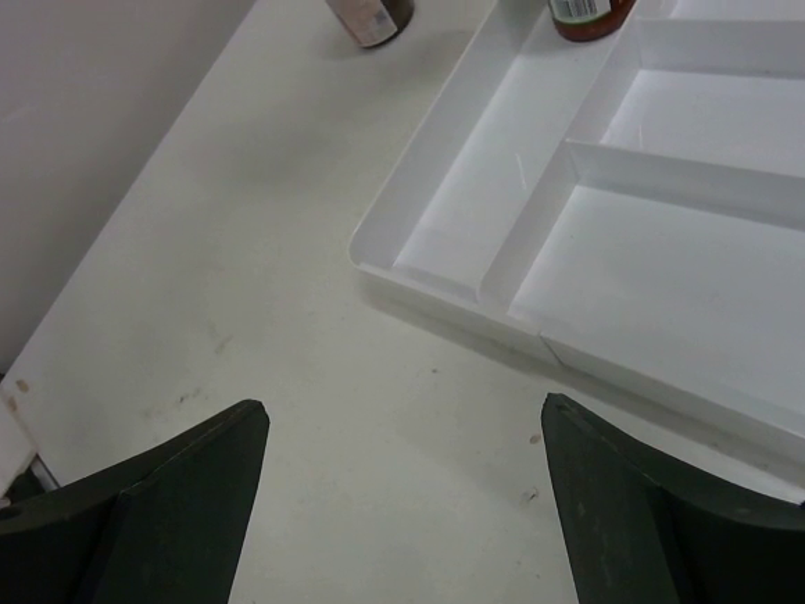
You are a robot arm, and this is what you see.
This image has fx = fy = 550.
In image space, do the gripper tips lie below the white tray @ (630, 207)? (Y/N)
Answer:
Y.
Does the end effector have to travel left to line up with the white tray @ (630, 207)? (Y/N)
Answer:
N.
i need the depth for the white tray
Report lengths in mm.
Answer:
Roughly 283 mm.
